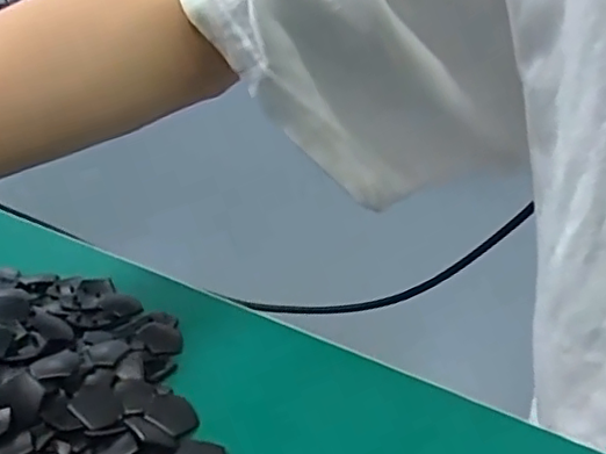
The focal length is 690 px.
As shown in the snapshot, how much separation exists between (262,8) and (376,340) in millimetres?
274

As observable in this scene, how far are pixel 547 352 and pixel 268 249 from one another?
264mm

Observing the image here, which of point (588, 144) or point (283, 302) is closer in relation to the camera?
point (588, 144)

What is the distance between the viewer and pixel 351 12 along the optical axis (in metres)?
0.270

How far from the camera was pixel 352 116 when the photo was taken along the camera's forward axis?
30.8 cm

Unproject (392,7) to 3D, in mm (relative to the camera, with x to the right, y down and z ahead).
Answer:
(34, -83, 265)

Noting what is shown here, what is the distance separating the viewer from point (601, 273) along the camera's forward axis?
234 mm

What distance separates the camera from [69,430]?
23.6 cm

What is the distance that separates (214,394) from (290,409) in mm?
31

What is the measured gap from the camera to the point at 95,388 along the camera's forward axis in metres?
0.258

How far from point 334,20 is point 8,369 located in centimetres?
18.6

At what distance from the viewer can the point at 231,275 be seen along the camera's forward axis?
1.635 feet

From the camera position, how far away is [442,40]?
269 millimetres

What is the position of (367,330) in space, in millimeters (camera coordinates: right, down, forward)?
(46, 74, 490)

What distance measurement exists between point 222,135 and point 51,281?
15.4 centimetres

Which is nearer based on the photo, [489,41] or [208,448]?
[208,448]

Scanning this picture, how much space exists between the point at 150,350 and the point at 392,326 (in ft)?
0.768

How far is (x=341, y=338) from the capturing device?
50.0cm

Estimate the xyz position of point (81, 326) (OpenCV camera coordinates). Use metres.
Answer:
(-0.096, 0.043, 0.296)

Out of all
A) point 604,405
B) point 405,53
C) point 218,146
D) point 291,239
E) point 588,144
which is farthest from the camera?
point 291,239

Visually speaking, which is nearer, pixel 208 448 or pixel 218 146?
pixel 208 448

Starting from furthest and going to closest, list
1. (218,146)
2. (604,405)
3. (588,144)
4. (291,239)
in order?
(291,239) → (218,146) → (604,405) → (588,144)

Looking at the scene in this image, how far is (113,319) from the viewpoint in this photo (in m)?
0.304
